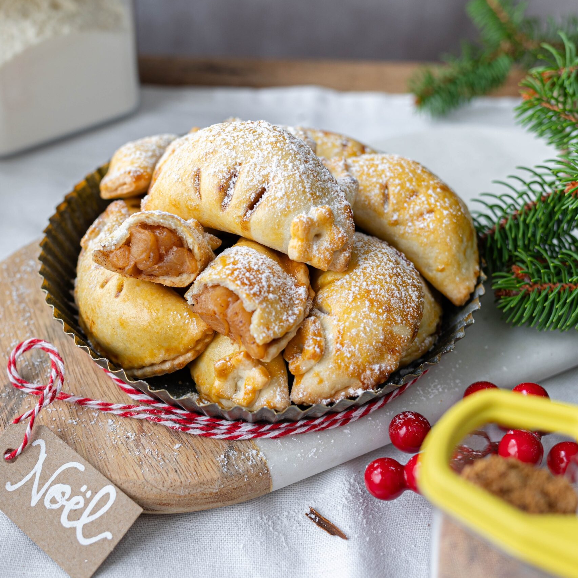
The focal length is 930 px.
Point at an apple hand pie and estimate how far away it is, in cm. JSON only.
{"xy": [256, 190], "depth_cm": 44.4}
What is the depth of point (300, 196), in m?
0.443
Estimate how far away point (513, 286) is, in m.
0.501
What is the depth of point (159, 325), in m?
0.452
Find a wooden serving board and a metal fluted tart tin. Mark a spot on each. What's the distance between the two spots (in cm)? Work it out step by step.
Wooden serving board: pixel (83, 428), depth ~ 47.0 cm
Metal fluted tart tin: pixel (181, 381), depth ~ 49.6 cm
Offset across the image ~ 5.3 cm
Depth offset = 49.6 - 47.0 = 2.6 cm
Straight-line distance = sqrt(offset across the image**2 + depth offset**2) = sqrt(5.3**2 + 2.6**2) = 5.9 cm
